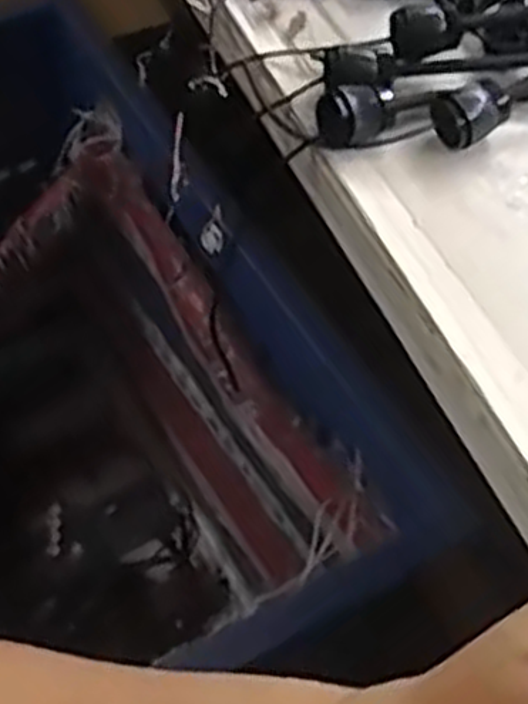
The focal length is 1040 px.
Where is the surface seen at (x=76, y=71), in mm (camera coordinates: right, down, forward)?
(-185, -276, 993)

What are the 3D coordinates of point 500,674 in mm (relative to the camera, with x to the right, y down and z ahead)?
(53, 72, 241)

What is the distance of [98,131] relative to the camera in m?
0.909

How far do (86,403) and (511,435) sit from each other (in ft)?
2.801

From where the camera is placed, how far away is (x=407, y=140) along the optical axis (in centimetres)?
50.9

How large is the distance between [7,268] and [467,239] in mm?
581

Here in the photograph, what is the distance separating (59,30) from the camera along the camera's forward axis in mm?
939

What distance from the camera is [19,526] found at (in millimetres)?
1140

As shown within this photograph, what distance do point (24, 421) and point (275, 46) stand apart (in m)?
0.759

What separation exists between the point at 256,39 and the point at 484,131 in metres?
0.137

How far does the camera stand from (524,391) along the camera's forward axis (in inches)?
17.31

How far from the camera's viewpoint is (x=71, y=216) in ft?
3.142

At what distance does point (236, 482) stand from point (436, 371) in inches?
26.72

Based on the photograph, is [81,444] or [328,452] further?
[81,444]

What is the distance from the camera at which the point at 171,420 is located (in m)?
1.182

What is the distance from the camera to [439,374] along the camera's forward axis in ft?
1.462

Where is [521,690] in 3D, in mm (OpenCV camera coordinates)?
(56, 74, 236)

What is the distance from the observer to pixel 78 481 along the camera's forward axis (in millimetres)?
1166

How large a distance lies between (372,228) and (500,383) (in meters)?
0.094
